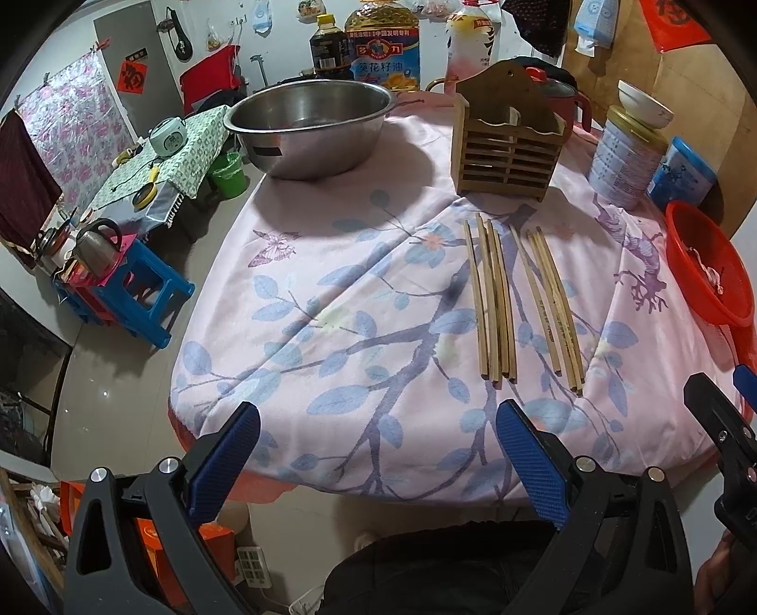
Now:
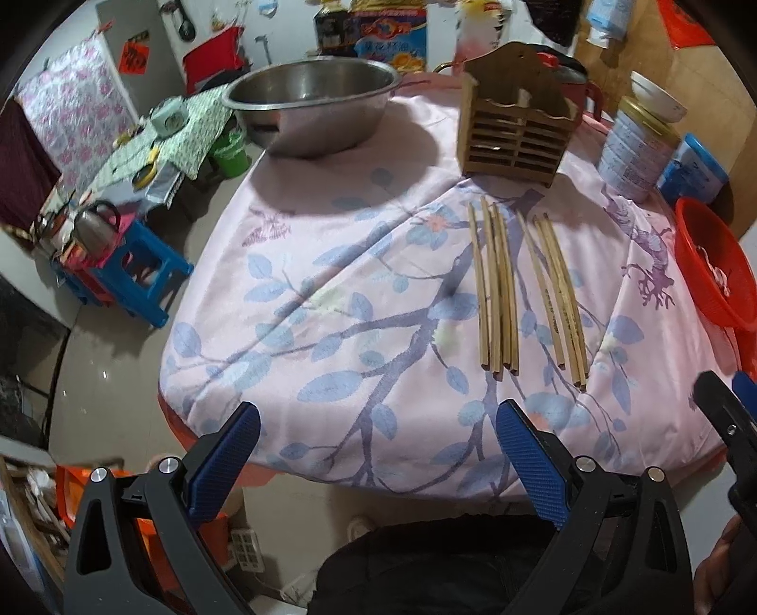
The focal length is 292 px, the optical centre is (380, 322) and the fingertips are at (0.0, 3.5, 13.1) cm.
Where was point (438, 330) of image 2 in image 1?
[439, 344]
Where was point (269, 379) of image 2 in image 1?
[279, 395]
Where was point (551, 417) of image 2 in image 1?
[549, 421]
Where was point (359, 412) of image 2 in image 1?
[366, 423]
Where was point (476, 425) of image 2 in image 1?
[478, 431]
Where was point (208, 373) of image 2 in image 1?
[219, 390]
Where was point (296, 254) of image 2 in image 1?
[301, 275]
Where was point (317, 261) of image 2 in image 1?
[321, 281]
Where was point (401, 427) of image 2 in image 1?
[406, 436]
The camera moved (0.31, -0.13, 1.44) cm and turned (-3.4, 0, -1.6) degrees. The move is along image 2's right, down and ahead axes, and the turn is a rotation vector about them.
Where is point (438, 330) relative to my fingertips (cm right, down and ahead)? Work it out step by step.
Same point in image 1: (439, 344)
Lens distortion: small
Without the rotation = (439, 344) rotated by (3.4, 0, 1.6) degrees = (438, 328)
Shift in y = 328 - 330 = -2 px, too small to triangulate
Depth ≈ 25.6 cm
Right of the camera = (x - centre x) · depth / focal length = (438 - 380) · 25.6 / 292 = 5.1 cm
Down from the camera = (y - centre y) · depth / focal length = (330 - 322) · 25.6 / 292 = 0.7 cm
From the fingertips = (right, down, depth) - fingertips = (5.1, 0.7, 25.6) - (0.0, 3.5, 13.1) = (5.1, -2.8, 12.5) cm
Between the fingers? no
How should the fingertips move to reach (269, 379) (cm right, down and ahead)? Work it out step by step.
Same point in image 1: (279, 395)
Lens distortion: small
Without the rotation = (279, 395) rotated by (3.4, 0, 1.6) degrees = (279, 374)
Shift in x = 279 - 269 = 10 px
Pixels from centre = 279 - 380 = -101 px
Depth = (focal length · move right - pixels from centre · move ahead) / shift = (292 · 0.31 - (-101) · 1.44) / 10 = (90.52 - (-145.44)) / 10 = 235.96 / 10 = 23.6 cm
Right of the camera ≈ -9.5 cm
Down from the camera ≈ 5.0 cm
From the fingertips = (right, down, depth) - fingertips = (-9.5, 5.0, 23.6) - (0.0, 3.5, 13.1) = (-9.5, 1.5, 10.5) cm
Between the fingers? no
